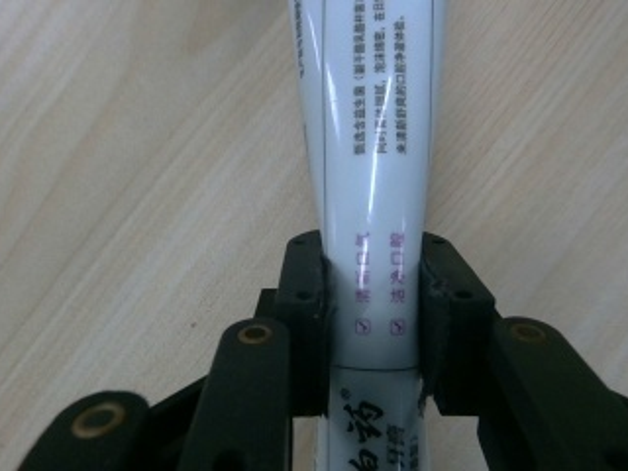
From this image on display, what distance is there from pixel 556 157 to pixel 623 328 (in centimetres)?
5.6

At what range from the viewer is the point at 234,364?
63mm

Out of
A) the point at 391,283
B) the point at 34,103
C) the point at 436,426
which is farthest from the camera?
the point at 34,103

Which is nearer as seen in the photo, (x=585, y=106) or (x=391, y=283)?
(x=391, y=283)

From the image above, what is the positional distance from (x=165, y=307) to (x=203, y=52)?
87mm

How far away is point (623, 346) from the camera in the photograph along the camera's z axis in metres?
0.126

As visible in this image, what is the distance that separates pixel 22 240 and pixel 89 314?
3.6 centimetres

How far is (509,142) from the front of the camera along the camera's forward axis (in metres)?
0.132

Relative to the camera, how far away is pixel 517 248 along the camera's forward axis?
0.131 metres

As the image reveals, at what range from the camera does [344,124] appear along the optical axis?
0.293 feet

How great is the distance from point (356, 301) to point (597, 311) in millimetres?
89

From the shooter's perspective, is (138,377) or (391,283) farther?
(138,377)

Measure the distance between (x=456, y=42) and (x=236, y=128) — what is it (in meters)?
0.077

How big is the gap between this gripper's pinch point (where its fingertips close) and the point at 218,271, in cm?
5.4

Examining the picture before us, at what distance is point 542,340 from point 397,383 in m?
0.031

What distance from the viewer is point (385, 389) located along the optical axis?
0.086 metres

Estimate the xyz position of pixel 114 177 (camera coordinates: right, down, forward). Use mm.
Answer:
(-68, -20, 147)

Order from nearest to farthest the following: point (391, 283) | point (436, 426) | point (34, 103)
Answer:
point (391, 283), point (436, 426), point (34, 103)

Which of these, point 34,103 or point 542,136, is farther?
point 34,103

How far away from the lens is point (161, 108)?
0.146 metres

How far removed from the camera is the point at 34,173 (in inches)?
5.94

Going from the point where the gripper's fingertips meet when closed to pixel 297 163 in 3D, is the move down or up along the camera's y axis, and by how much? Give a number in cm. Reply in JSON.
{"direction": "up", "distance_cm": 3.1}

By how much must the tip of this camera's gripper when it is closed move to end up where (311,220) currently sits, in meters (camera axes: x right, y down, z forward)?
(-0.015, -0.012, 0.026)

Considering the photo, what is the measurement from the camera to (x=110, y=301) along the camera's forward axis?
0.146 m

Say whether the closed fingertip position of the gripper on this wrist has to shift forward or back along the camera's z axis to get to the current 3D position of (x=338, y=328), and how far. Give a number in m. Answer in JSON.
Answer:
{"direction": "back", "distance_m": 0.025}

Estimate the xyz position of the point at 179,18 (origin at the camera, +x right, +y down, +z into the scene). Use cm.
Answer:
(-4.6, -7.4, 14.7)

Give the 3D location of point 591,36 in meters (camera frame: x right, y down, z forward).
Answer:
(0.088, -0.063, 0.130)
